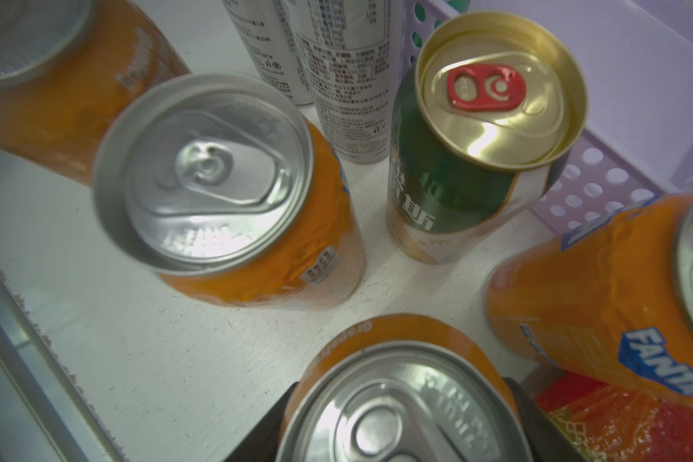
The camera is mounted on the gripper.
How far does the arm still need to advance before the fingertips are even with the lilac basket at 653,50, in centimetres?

I'd say 22.3 cm.

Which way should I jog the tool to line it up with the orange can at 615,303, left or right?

It's right for the orange can at 615,303.

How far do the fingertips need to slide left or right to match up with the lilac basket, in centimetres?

24.0 cm to the right.

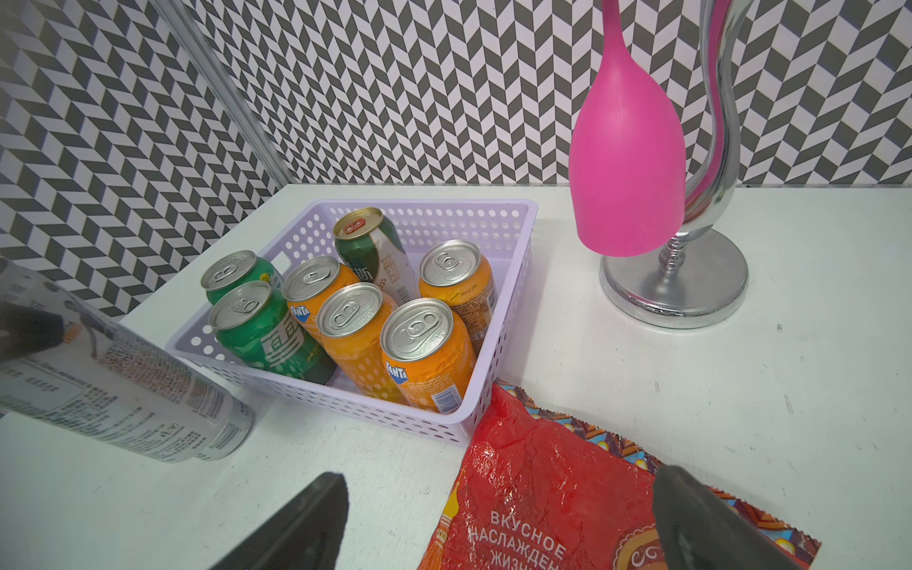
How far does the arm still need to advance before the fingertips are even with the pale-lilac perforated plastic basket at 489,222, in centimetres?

I'd say 32.1 cm.

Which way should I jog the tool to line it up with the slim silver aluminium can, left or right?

It's left for the slim silver aluminium can.

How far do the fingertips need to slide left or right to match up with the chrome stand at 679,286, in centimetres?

20.0 cm to the right.

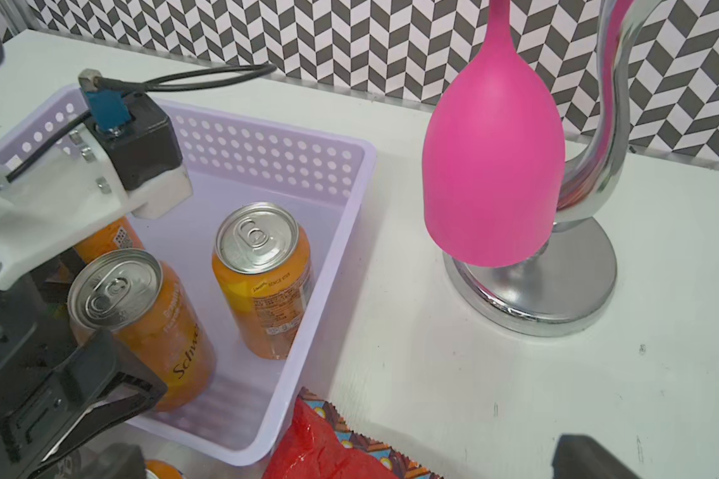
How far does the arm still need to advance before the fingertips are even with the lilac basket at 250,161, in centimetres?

I'd say 32.9 cm.

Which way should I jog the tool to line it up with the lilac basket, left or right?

It's left for the lilac basket.

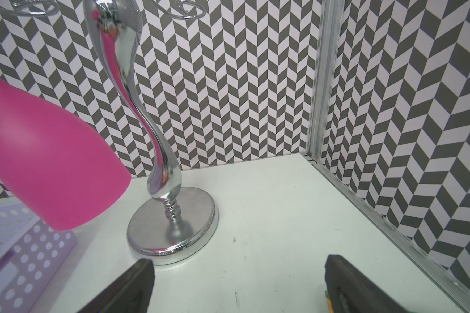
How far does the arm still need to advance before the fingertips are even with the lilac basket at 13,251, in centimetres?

I'd say 6.3 cm.

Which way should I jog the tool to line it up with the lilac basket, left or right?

It's left for the lilac basket.

